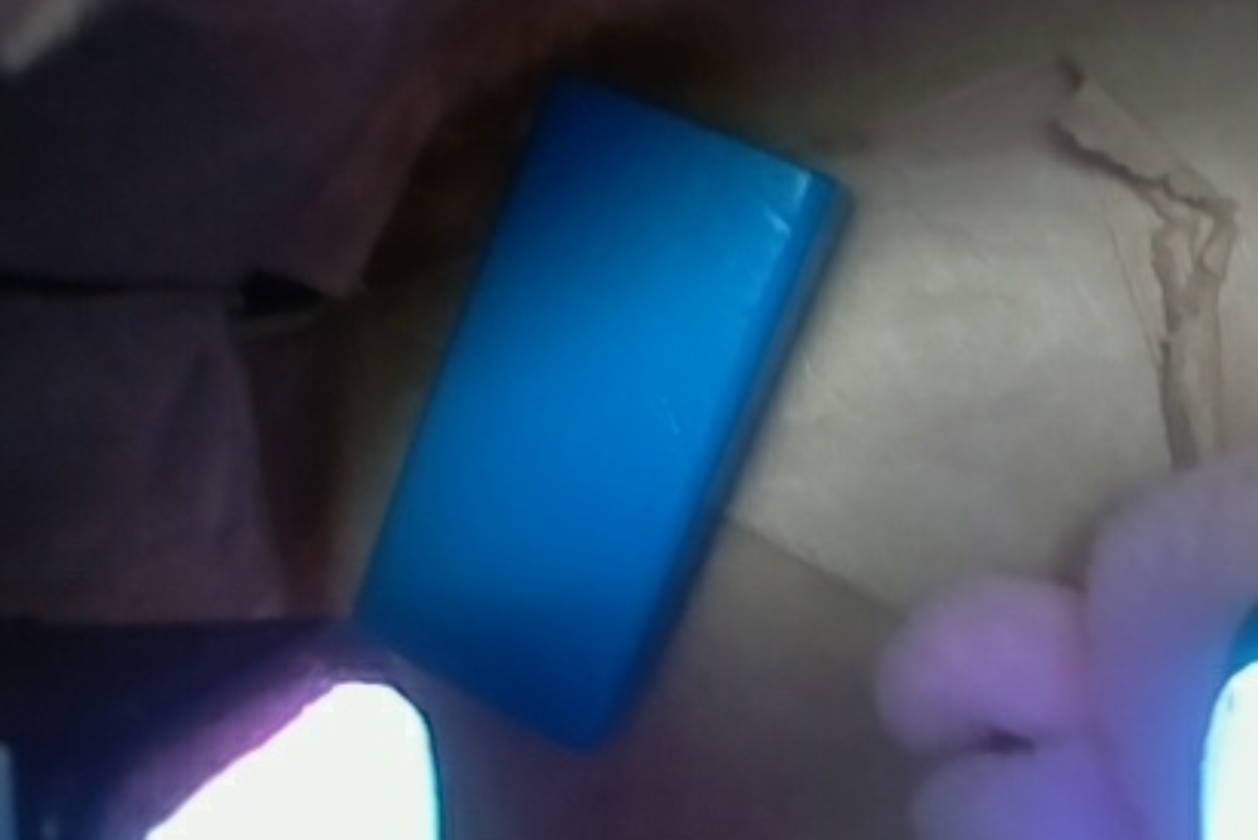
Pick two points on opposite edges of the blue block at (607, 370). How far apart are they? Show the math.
True size ~ 6.5 cm
Endpoints: (470, 691), (711, 130)
Size in pixels = sqrt((711 - 470)**2 + (691 - 130)**2) = 611 px
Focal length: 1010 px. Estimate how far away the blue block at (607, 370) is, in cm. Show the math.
Depth = focal length * true size / size in pixels = 1010 * 6.5 / 611 = 10.7 cm
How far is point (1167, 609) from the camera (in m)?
0.086
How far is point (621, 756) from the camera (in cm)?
11.9
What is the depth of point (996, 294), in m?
0.113
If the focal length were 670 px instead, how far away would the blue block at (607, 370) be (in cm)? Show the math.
Depth = focal length * true size / size in pixels = 670 * 6.5 / 611 = 7.1 cm
